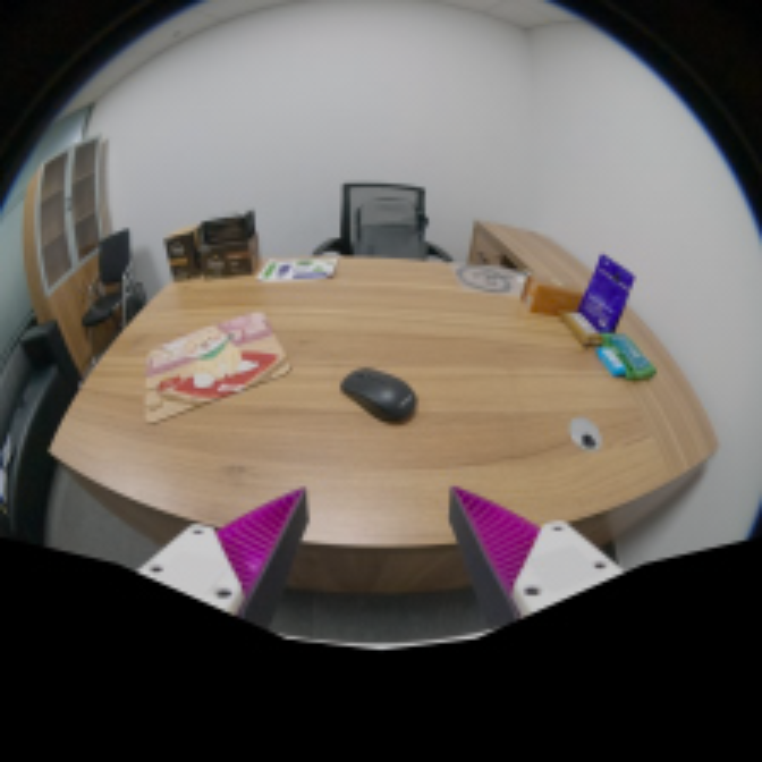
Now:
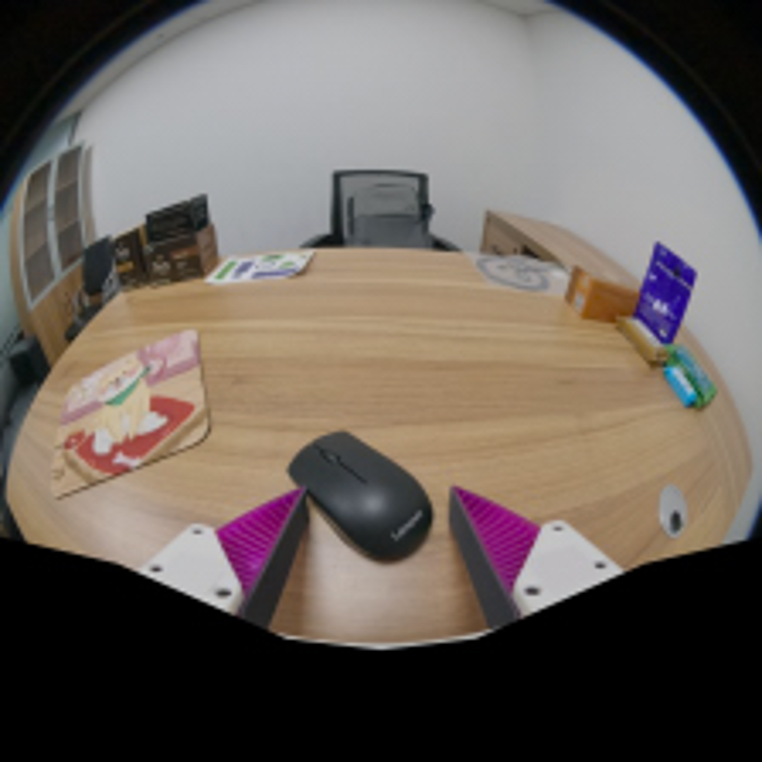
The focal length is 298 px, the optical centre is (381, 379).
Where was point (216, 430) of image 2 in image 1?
[295, 367]
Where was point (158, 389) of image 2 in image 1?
[245, 347]
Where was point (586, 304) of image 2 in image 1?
[534, 303]
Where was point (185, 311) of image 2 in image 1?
[247, 299]
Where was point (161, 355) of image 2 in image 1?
[239, 327]
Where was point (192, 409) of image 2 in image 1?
[276, 357]
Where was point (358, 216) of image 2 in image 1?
[365, 225]
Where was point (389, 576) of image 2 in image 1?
[396, 431]
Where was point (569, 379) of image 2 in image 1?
[508, 349]
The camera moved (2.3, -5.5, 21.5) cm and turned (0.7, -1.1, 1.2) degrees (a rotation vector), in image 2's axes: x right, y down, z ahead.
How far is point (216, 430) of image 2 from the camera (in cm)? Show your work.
Same point in image 1: (295, 367)
Lens distortion: too large to triangulate
Estimated depth ≈ 23.4 cm
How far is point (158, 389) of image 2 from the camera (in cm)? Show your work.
Same point in image 1: (245, 347)
Lens distortion: too large to triangulate
Estimated depth ≈ 26.3 cm
